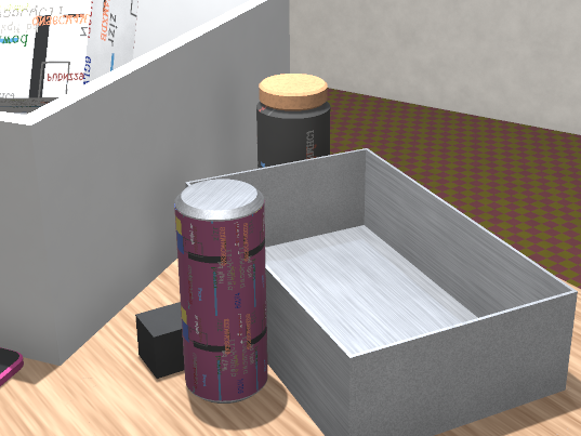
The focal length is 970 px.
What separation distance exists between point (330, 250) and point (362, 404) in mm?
257

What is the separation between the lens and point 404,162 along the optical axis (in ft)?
9.565

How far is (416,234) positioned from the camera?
2.484 ft

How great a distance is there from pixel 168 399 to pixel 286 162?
0.246m

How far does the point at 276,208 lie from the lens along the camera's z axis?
0.790 metres

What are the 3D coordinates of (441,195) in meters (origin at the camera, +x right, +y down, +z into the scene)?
(0.423, -0.063, 2.702)

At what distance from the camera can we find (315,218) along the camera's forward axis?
31.93 inches

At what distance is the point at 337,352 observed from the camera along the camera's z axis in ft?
1.794

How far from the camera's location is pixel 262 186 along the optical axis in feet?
2.547

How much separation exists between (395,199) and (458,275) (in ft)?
0.309

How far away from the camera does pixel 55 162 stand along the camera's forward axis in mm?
614

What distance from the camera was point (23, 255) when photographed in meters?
0.630

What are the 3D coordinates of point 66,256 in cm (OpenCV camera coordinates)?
(-14.5, 2.5, 64.3)

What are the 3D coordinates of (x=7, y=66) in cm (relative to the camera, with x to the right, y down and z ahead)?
(-23.0, -12.3, 79.8)

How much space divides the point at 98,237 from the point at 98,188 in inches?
1.37

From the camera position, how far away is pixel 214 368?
60.2 cm
